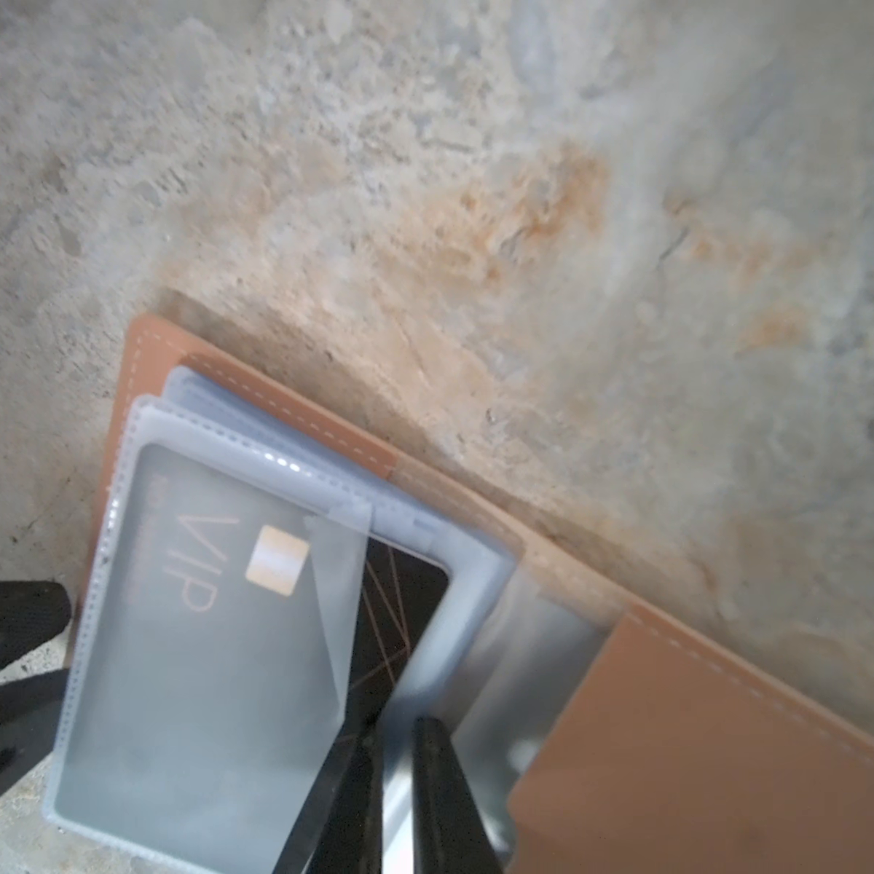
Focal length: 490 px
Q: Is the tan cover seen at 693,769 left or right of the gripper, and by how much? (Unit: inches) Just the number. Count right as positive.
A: 1.9
